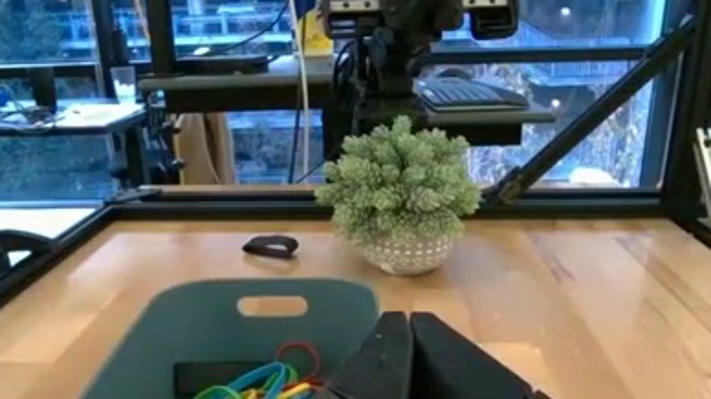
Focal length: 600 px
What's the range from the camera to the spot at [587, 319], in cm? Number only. 50.3
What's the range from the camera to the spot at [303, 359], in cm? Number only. 40.3
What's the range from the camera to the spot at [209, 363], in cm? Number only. 38.7
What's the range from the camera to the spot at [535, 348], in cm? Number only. 45.8
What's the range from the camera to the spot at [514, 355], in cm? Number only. 45.0
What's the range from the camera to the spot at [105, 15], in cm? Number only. 295.2
